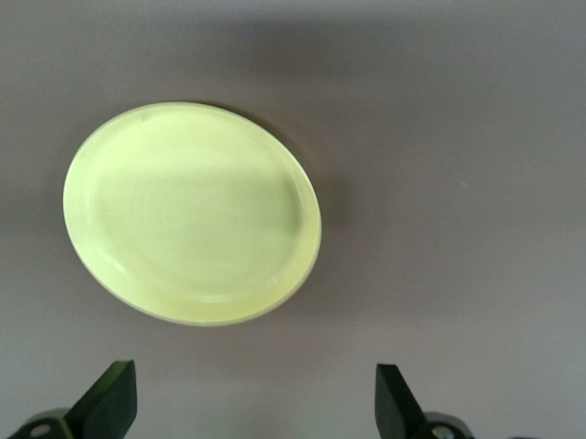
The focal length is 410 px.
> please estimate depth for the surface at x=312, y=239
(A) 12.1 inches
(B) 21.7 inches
A
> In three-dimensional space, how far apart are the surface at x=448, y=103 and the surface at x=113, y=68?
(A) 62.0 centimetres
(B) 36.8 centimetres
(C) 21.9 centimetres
C
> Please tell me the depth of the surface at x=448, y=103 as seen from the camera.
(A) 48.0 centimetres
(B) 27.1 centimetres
B
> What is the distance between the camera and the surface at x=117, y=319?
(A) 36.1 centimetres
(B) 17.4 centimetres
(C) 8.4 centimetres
A
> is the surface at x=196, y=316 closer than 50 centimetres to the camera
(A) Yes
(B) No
A
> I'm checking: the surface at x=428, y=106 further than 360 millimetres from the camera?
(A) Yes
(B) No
B
